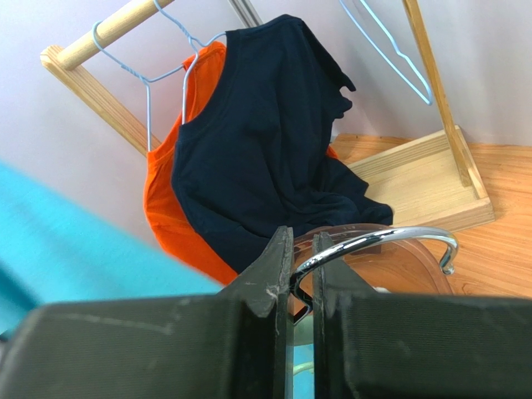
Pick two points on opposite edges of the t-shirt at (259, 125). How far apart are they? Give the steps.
Physical size ≈ 38.0 cm
Endpoints: (230, 31), (291, 226)
Size in pixels = √((291 - 230)² + (226 - 31)²) = 204 px
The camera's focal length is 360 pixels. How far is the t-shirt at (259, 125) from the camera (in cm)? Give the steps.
Depth = focal length × physical size / size in pixels = 360 × 38.0 / 204 = 67.1 cm
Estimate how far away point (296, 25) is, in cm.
65.7
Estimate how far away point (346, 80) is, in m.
0.77
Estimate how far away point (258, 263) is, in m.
0.10
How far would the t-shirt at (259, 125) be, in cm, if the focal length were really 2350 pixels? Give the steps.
Depth = focal length × physical size / size in pixels = 2350 × 38.0 / 204 = 437.7 cm
